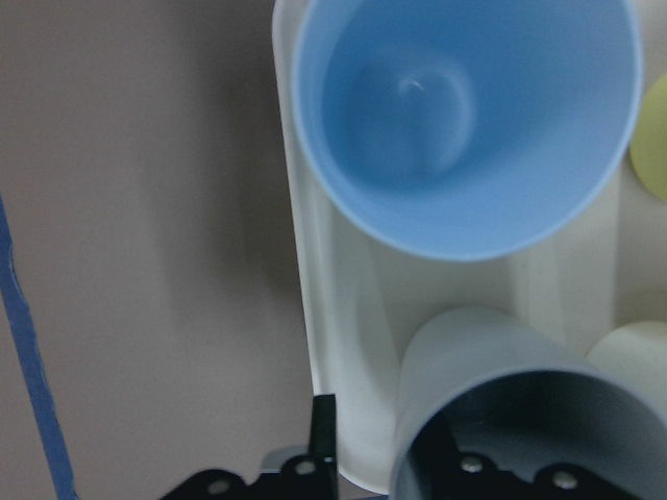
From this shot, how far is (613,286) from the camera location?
0.197 metres

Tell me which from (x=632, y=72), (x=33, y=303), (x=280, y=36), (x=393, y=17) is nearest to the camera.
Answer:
(x=632, y=72)

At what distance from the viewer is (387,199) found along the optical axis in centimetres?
15.9

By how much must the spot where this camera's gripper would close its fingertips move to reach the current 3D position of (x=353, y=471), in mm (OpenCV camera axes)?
(-5, 36, 45)

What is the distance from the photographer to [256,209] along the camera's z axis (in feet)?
0.620

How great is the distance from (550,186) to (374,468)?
147mm

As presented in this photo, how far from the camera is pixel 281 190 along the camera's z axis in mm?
188

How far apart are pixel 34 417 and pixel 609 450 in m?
0.219

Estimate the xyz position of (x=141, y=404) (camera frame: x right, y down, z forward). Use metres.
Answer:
(-0.082, 0.064, 0.204)

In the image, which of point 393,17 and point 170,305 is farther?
point 170,305

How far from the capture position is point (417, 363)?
175 mm

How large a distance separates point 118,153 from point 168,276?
0.050m

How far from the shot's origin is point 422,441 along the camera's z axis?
0.133 meters

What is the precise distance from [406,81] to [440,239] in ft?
0.274

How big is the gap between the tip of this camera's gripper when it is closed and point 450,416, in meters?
0.053

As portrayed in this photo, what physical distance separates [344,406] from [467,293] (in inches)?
2.77

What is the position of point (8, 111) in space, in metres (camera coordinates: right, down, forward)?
(-0.121, -0.052, 0.177)

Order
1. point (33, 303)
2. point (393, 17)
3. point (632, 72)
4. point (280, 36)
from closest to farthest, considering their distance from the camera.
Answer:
point (632, 72) → point (393, 17) → point (280, 36) → point (33, 303)

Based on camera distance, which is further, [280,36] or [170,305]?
[170,305]

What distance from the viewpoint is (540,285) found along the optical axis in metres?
0.196

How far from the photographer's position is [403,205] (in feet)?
0.494

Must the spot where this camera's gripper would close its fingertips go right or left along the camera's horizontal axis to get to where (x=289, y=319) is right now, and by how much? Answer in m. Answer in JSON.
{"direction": "left", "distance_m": 0.032}

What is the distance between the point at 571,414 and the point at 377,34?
147 millimetres

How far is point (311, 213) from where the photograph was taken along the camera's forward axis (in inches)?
7.29

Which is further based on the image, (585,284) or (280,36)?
(585,284)

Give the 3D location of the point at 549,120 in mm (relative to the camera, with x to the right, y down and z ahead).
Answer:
(55, -34, 125)

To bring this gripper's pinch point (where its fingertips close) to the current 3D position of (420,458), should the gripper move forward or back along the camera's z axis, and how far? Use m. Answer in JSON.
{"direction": "back", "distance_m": 0.031}
